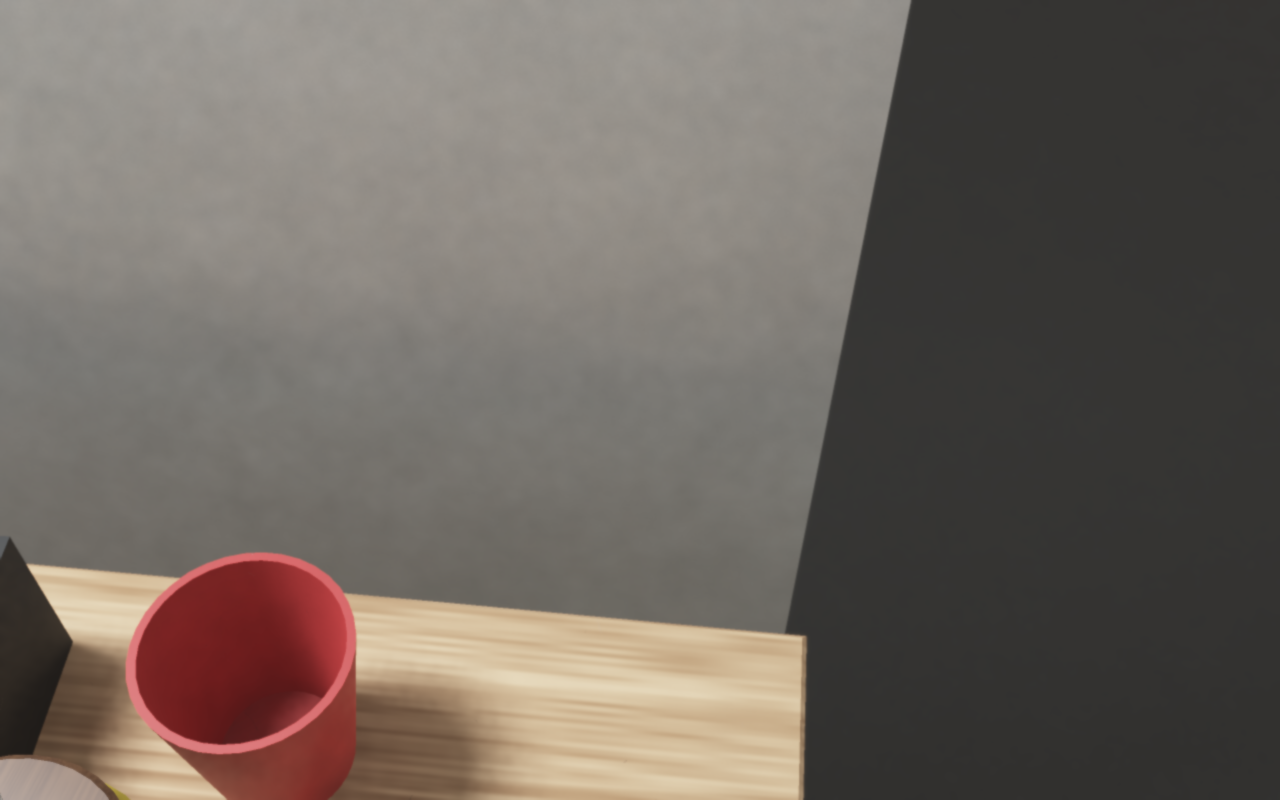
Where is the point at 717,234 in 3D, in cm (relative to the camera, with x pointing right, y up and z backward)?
(3.2, 6.8, -56.9)

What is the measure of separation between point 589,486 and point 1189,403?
1136mm

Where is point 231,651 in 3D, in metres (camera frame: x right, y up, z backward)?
(-0.150, -0.092, -0.504)

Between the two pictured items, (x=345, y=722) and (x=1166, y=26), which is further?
(x=1166, y=26)

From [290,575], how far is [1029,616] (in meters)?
1.109

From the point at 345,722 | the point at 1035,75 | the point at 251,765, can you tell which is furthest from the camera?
the point at 1035,75

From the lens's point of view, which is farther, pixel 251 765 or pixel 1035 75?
pixel 1035 75

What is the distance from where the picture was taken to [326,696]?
44.6cm

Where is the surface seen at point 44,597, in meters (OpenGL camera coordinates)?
(-0.224, -0.074, -0.518)

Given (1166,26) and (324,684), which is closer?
(324,684)

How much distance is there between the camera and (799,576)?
1.467 meters

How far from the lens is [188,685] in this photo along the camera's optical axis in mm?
490

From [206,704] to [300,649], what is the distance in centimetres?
3.8

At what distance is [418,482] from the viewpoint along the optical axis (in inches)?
28.69

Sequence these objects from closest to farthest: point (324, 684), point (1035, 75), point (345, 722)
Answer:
point (345, 722)
point (324, 684)
point (1035, 75)

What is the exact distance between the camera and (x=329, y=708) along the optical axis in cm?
44.7

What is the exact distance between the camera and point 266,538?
78.6 centimetres

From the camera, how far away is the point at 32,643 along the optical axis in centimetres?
51.0

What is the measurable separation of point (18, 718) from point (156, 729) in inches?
3.87

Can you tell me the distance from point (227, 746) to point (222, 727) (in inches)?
3.38

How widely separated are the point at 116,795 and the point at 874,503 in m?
1.219

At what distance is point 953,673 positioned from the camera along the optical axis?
1.397 metres

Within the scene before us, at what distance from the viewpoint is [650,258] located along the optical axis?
584 mm
